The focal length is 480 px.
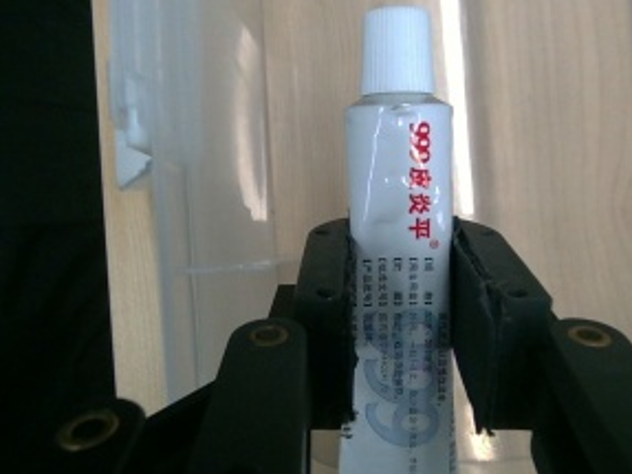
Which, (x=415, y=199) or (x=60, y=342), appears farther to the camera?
(x=60, y=342)

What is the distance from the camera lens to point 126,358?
223mm

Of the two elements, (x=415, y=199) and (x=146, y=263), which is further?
(x=146, y=263)

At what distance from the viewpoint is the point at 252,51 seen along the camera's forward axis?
221mm

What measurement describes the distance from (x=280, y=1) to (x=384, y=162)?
0.162 m

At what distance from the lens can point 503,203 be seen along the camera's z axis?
207 millimetres

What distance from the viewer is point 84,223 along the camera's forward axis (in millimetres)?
231

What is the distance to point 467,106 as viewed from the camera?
0.685 ft

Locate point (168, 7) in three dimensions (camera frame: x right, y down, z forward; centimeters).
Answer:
(-6.7, -10.6, 22.5)

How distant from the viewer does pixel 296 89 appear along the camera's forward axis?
0.219 m

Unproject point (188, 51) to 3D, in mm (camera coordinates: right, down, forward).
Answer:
(-58, -85, 224)

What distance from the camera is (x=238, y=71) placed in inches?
8.73

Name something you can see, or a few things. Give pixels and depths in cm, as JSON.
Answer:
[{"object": "white tube", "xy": [399, 239], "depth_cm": 9.3}]

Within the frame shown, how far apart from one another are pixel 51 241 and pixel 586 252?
0.243 meters

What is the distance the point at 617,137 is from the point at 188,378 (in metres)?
0.221

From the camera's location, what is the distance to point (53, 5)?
23.6cm

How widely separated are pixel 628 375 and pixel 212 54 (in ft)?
0.697
